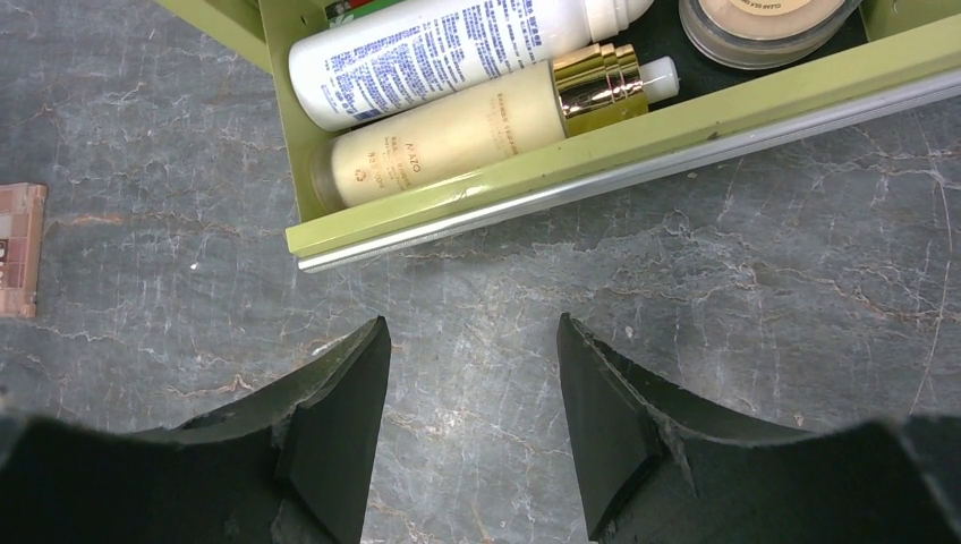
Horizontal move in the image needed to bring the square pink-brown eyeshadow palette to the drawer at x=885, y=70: right.
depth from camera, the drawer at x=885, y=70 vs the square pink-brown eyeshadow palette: closer
